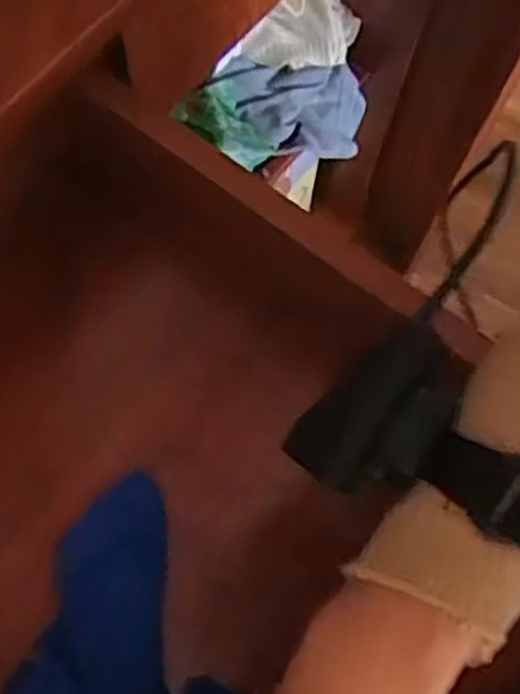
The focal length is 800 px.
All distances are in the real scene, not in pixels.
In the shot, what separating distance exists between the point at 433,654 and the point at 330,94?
0.659 metres

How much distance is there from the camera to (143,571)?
431 millimetres

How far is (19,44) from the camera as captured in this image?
0.413m

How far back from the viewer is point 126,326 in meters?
0.490

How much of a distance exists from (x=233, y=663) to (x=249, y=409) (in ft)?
0.471

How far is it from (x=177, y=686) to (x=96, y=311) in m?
0.213

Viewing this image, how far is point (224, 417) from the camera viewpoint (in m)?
0.497

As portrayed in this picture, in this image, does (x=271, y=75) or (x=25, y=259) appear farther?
(x=271, y=75)

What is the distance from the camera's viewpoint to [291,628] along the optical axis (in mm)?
424

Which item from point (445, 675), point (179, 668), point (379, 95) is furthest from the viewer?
point (379, 95)

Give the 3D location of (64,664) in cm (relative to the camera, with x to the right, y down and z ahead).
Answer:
(-9.9, 15.9, 40.7)

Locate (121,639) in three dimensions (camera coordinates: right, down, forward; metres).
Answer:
(-0.072, 0.149, 0.416)

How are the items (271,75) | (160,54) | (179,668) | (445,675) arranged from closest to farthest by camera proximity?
1. (445,675)
2. (179,668)
3. (160,54)
4. (271,75)

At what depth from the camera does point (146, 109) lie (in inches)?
16.44

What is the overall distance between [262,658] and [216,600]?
0.036m

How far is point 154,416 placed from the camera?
1.643 feet

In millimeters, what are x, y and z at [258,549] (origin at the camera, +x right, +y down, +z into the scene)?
(-2, 107, 438)

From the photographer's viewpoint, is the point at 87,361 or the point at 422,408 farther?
the point at 87,361

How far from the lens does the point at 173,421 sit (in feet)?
1.645

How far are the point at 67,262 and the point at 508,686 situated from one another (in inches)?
12.39

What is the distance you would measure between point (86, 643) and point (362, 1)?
2.062ft

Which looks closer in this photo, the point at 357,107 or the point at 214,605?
the point at 214,605

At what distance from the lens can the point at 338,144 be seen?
840mm
